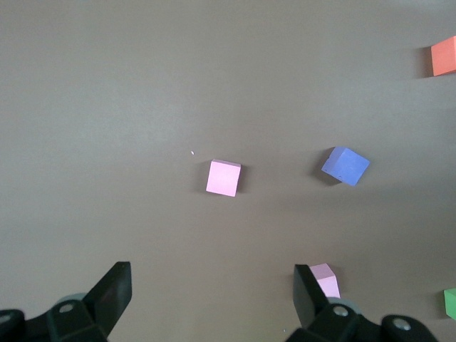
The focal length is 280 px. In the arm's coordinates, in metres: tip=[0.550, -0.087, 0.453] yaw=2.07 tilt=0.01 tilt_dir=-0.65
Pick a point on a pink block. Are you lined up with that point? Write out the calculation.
Pink block: pixel (224, 172)
Spot straight below the gripper: (227, 186)
Offset right in the image ≈ -0.006 m
Offset up in the image ≈ 0.028 m
Image right, in the arm's axes = (cos(yaw), sin(yaw)) = (cos(2.07), sin(2.07)) = (-0.479, 0.878)
Image up, in the arm's axes = (-sin(yaw), cos(yaw)) = (-0.878, -0.479)
Move = offset right × image right + offset up × image up = -0.006 × (-0.479, 0.878) + 0.028 × (-0.878, -0.479) = (-0.022, -0.019) m
Goal = tip + move = (0.550, -0.087) + (-0.022, -0.019) = (0.528, -0.106) m
Length of the move = √((-0.022)² + (-0.019)²) = 0.029 m
Lined up (within 0.02 m)? 0.029 ≥ 0.02, so no
